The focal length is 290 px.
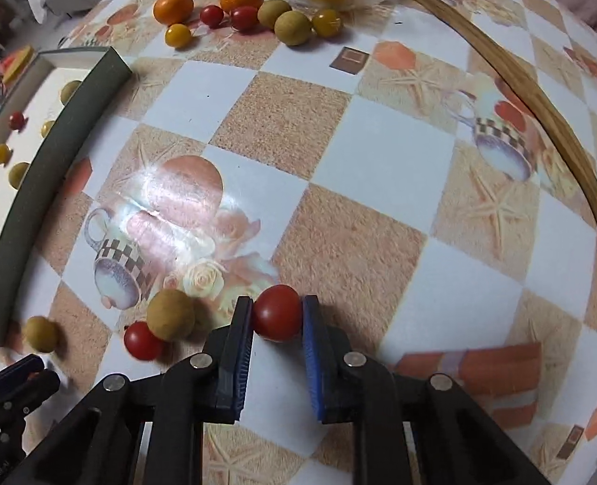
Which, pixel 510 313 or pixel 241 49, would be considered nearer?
pixel 510 313

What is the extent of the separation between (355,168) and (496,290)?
3.88 inches

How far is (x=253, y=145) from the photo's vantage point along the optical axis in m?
0.153

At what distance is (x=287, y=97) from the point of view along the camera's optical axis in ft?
0.518

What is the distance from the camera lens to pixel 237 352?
0.080 meters

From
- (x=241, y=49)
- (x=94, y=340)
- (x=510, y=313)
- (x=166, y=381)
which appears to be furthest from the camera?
(x=241, y=49)

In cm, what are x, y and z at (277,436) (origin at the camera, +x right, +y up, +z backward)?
(-0.8, -9.7, -12.0)

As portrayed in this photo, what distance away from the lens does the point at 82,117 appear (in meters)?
0.162

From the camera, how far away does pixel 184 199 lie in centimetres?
15.1

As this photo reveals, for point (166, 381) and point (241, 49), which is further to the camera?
point (241, 49)

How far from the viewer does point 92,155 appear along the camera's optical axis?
0.560 ft

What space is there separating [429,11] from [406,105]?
12.4 centimetres

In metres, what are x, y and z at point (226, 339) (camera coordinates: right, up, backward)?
(-0.023, -0.032, -0.089)

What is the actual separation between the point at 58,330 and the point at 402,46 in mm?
316

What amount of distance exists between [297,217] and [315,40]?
0.132 metres

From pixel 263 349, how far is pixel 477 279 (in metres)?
0.112

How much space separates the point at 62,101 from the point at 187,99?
5.17 inches

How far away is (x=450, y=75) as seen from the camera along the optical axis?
0.150 metres

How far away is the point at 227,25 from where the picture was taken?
0.599 ft

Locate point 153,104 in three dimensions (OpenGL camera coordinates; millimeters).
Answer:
(-103, 99, -171)

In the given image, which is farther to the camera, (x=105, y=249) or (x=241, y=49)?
(x=241, y=49)

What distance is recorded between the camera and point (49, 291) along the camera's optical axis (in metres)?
0.152

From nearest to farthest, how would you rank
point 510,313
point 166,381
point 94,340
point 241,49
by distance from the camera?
point 166,381
point 510,313
point 94,340
point 241,49
